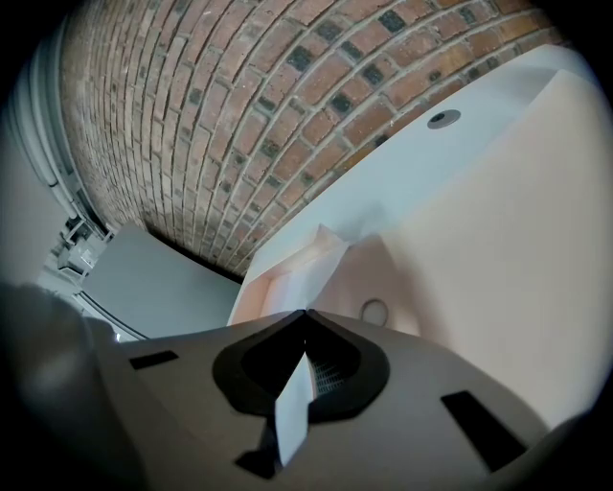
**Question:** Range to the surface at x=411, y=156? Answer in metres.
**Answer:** Looks like 0.165 m.

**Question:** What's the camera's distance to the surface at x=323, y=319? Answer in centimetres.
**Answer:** Around 8.2 cm.

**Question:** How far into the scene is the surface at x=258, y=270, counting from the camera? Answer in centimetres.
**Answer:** Somewhere near 48.3 cm.

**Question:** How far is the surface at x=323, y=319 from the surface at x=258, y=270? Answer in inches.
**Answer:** Somewhere around 17.4 in.

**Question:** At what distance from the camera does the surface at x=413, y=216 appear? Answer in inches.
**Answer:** It's about 5.0 in away.

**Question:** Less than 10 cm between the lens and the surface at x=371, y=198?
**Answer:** No

